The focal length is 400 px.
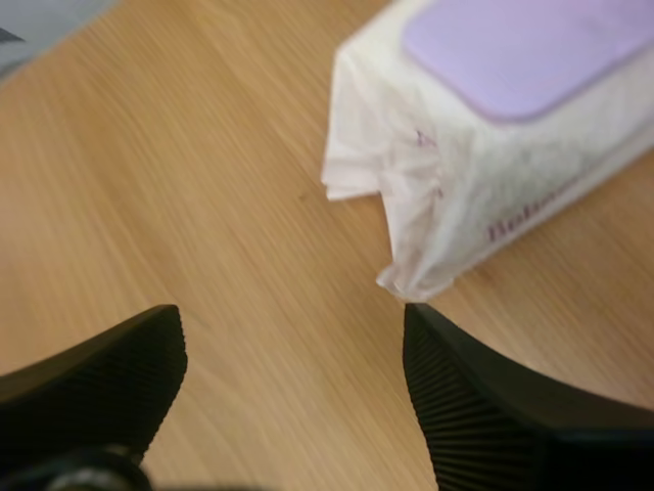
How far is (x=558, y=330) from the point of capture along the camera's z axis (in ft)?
0.585

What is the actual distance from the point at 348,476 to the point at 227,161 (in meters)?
0.188

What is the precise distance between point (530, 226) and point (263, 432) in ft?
0.541

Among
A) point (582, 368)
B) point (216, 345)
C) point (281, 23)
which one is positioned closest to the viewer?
point (582, 368)

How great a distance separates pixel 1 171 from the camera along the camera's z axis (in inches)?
11.00

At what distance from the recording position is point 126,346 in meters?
0.090

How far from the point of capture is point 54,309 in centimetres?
23.8

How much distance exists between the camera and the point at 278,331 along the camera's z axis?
8.24 inches

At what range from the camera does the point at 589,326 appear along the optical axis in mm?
177

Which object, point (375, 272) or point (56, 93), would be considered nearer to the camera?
point (375, 272)

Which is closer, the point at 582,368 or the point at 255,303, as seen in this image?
the point at 582,368

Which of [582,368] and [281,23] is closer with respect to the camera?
[582,368]

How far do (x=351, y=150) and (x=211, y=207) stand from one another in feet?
0.301

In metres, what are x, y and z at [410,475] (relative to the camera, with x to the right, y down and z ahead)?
(0.034, 0.104, 0.177)

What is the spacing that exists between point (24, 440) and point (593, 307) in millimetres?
203

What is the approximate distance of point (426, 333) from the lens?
100 millimetres

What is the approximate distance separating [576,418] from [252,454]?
0.176m

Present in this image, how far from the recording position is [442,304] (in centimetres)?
19.2

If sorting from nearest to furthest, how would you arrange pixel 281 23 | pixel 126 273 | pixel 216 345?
pixel 216 345, pixel 126 273, pixel 281 23

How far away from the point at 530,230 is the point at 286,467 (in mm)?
164

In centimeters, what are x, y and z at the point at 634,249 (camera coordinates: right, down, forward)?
(13.9, 0.2, 18.2)

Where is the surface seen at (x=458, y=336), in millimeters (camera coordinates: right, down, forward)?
(28, 21, 90)

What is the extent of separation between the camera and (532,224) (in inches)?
7.43
